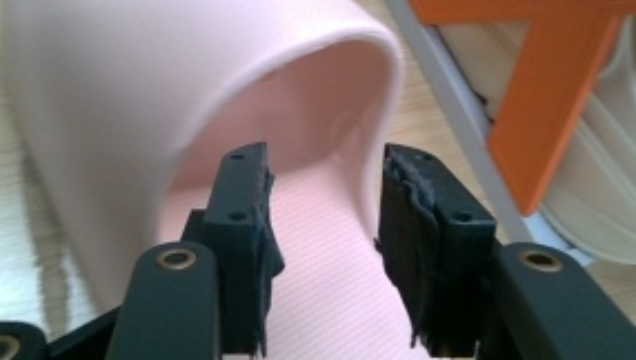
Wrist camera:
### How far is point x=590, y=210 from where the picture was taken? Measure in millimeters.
That's 220 mm.

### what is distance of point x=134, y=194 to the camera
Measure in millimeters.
Its depth is about 104 mm.

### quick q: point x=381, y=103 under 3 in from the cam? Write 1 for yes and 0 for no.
0

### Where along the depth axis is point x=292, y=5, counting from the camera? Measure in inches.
4.8 in, roughly.

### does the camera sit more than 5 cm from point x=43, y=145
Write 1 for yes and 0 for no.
1

